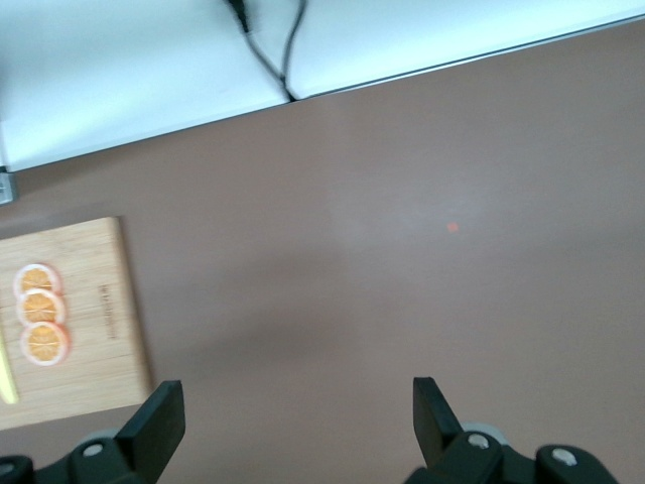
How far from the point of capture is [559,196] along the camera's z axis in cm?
45.9

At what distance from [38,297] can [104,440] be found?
47.4 cm

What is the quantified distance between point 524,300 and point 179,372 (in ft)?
1.414

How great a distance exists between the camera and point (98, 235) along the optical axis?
19.00 inches

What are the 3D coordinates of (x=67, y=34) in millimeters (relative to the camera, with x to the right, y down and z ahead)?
(-340, -275, 509)

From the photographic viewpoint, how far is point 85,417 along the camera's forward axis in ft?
1.619

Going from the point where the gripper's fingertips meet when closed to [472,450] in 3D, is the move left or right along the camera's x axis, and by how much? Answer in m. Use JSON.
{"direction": "right", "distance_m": 0.049}

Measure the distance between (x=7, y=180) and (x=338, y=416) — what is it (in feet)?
1.724

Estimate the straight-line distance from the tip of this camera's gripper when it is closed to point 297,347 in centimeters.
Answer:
32.3

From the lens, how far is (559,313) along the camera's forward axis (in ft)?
1.501

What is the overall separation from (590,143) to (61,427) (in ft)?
2.438

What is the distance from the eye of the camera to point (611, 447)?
452 millimetres

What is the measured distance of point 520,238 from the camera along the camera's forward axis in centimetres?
46.2

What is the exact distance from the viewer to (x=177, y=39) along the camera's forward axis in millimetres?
497

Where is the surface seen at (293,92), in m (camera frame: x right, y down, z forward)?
(-0.039, -0.188, 0.483)

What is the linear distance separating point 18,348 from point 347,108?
507mm

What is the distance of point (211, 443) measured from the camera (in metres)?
0.485

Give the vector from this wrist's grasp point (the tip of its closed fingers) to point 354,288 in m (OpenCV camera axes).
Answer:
(0.046, -0.005, 0.311)

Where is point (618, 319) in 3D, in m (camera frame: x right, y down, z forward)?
(0.344, 0.089, 0.453)

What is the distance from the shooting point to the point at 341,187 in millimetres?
478

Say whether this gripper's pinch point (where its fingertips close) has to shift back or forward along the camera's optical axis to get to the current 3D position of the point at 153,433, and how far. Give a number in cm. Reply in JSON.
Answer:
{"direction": "back", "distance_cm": 4.1}

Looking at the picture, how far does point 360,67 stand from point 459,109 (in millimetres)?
131
